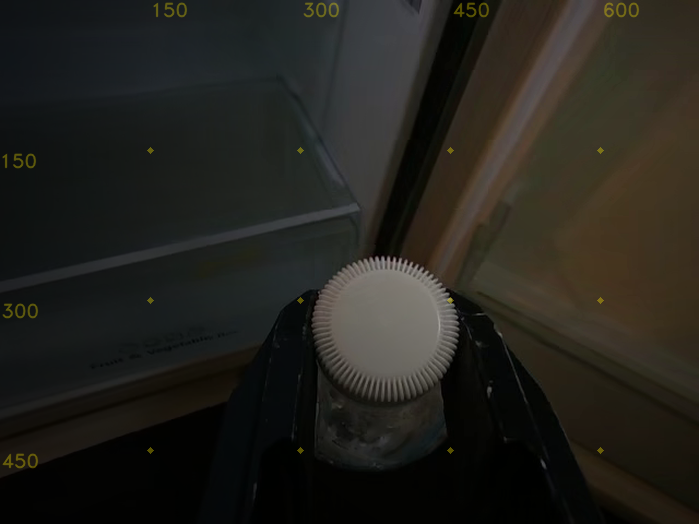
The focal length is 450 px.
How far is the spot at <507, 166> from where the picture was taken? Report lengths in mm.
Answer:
310
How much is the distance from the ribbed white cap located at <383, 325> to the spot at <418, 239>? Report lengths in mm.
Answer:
332
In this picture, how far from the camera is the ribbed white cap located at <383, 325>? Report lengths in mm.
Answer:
83
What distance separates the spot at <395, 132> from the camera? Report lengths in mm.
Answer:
384
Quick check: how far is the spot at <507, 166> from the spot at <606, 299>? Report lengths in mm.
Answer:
140
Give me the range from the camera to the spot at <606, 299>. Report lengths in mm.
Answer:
350
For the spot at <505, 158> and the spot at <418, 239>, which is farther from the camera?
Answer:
spot at <418, 239>
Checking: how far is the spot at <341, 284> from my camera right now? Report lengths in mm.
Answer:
89
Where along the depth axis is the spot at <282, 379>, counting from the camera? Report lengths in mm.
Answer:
73
